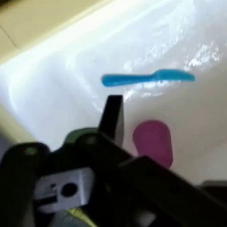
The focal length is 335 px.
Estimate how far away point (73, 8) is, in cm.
36.9
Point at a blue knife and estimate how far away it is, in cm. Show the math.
Position in the image: (149, 78)
Endpoints: (101, 80), (192, 73)
Size in the image = √((192 − 101)² + (80 − 73)²) = 91 px
Real size ≈ 17.1 cm
Depth = focal length × real size ÷ size in the image = 335 × 17.1 ÷ 91 = 63.0 cm
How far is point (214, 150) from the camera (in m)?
0.697
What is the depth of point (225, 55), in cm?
62.8
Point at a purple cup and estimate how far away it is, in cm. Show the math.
Position in the image: (153, 140)
Endpoints: (134, 146), (171, 143)
Size in the image = √((171 − 134)² + (146 − 143)²) = 37 px
Real size ≈ 7.1 cm
Depth = focal length × real size ÷ size in the image = 335 × 7.1 ÷ 37 = 64.3 cm
